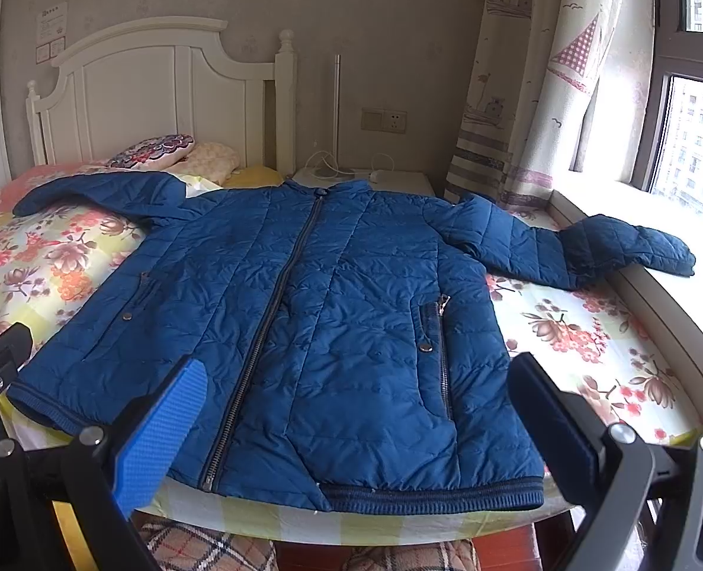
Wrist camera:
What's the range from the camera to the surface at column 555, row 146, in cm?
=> 63.0 centimetres
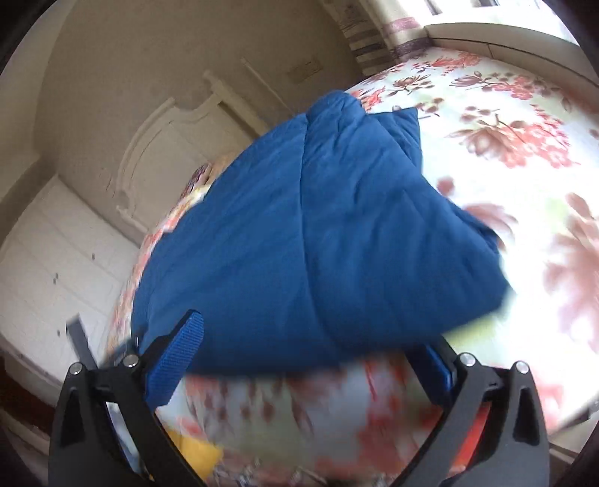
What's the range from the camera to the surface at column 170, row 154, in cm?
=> 125.6 centimetres
